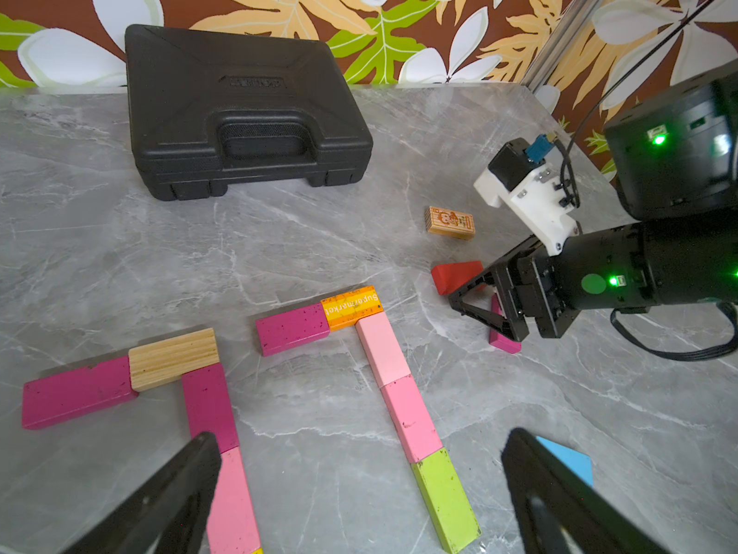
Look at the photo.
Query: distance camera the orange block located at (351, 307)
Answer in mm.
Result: It's roughly 297 mm from the lens.
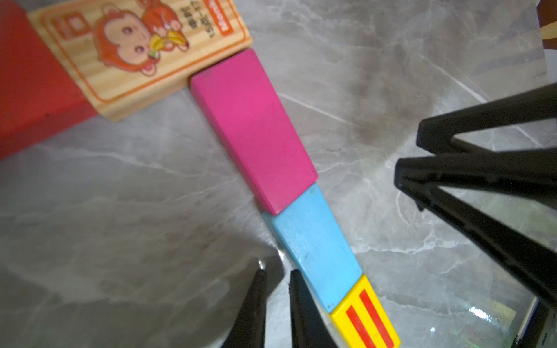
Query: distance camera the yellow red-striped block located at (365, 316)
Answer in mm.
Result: It's roughly 108 mm from the lens.
